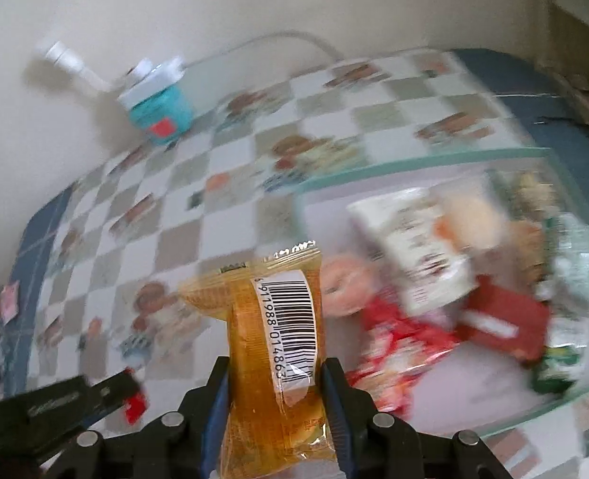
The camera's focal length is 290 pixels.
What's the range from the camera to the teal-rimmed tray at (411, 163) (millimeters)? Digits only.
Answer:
255
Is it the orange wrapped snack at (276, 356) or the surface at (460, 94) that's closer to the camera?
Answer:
orange wrapped snack at (276, 356)
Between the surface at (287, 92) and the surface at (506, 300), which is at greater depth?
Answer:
surface at (287, 92)
